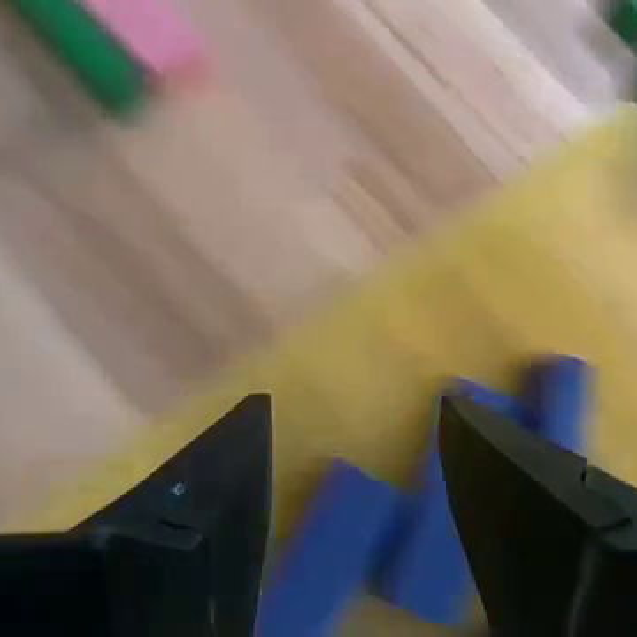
The side offset from the fingertips to the pink block @ [149, 27] works out to 7.4 centimetres left.
Measured left/right from the fingertips, the green block @ [101, 62] sits 8.4 centimetres left.
In the gripper frame, the vertical correction needed to align with the green block @ [101, 62] is 6.9 centimetres up.
The approach depth from the fingertips to the green block @ [101, 62] is about 11.7 centimetres.
